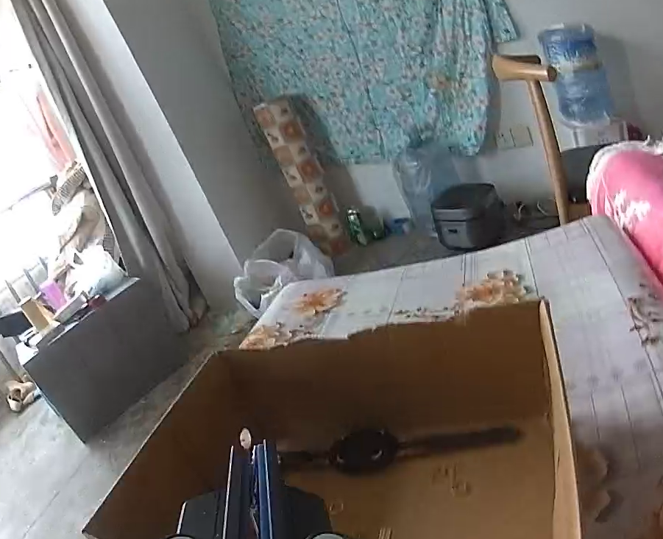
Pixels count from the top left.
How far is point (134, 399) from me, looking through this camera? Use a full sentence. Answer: Point (134, 399) appears at a camera distance of 1.55m.
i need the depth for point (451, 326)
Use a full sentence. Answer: The estimated depth of point (451, 326) from the camera is 0.33m.
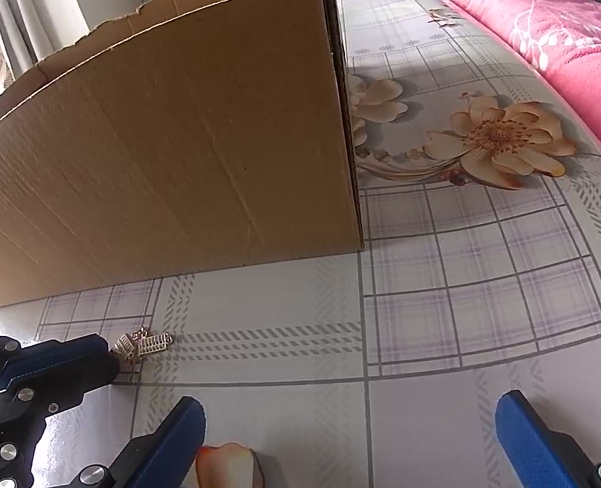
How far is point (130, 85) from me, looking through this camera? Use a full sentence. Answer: Point (130, 85) appears at a camera distance of 0.09m.
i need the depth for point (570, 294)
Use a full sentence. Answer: The estimated depth of point (570, 294) from the camera is 0.11m.
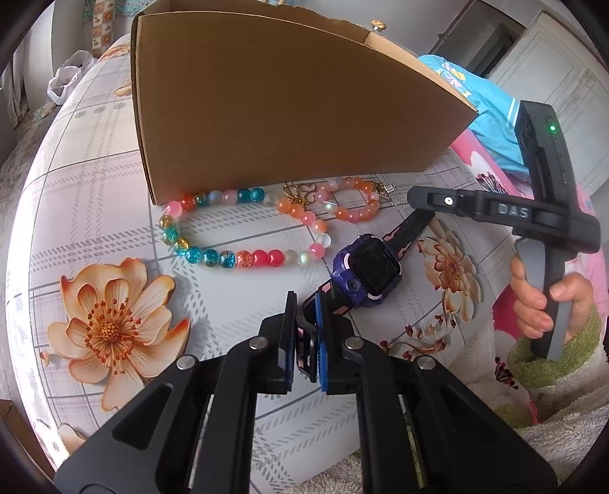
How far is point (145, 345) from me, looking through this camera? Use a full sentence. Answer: Point (145, 345) appears at a camera distance of 0.09m.
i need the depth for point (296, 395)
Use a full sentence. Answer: The estimated depth of point (296, 395) from the camera is 0.10m.
